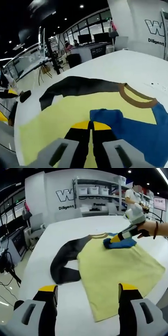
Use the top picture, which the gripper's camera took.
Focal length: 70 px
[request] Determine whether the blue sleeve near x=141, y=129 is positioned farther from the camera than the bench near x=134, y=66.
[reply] nope
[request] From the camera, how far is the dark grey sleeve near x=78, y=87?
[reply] Roughly 11.1 in.
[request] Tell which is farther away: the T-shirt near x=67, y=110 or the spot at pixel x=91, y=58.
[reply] The more distant is the spot at pixel x=91, y=58.
